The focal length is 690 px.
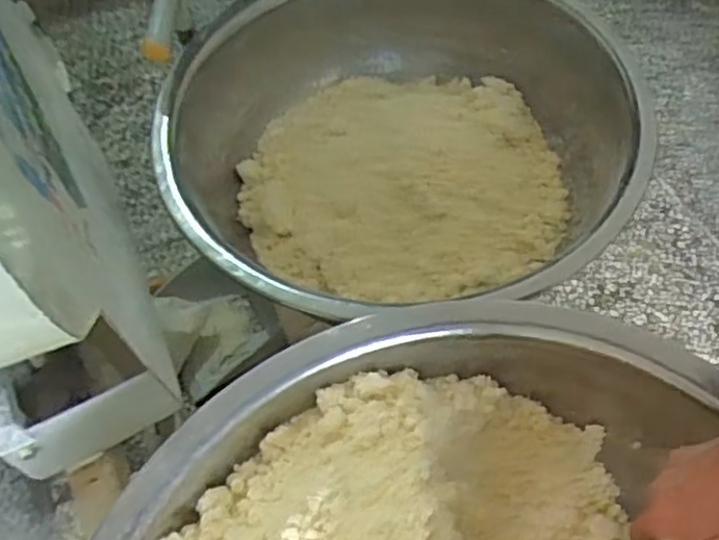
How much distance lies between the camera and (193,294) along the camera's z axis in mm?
1488

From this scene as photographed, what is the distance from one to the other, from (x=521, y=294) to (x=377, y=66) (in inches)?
18.94

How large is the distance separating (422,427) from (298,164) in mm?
475

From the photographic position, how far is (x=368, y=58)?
3.201 feet

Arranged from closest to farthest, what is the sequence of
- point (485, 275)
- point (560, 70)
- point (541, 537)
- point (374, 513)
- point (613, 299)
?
point (374, 513) < point (541, 537) < point (485, 275) < point (560, 70) < point (613, 299)

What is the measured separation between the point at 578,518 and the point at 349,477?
0.245m

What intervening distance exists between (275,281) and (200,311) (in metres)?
0.716

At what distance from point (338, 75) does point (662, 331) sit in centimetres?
86.9

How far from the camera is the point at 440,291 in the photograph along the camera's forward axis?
0.819 m

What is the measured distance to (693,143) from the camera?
162.6 cm

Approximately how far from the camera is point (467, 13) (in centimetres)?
92.6

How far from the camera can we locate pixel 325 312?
645mm

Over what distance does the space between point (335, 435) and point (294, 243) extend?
0.377 metres

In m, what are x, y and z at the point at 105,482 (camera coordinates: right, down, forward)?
(-0.224, 0.191, 0.641)

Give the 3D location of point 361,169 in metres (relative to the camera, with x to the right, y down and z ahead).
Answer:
(0.005, -0.118, 0.842)

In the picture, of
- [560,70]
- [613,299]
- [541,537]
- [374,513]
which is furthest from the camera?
[613,299]

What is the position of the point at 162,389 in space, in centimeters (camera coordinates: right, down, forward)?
(-16.7, 10.5, 61.8)

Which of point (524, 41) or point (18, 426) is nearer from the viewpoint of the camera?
point (18, 426)

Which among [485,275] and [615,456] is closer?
[615,456]

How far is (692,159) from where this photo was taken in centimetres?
160.0

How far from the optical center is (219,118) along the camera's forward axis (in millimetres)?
873

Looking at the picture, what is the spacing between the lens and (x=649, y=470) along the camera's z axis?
57.2 centimetres

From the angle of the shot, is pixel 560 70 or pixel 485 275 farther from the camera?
pixel 560 70
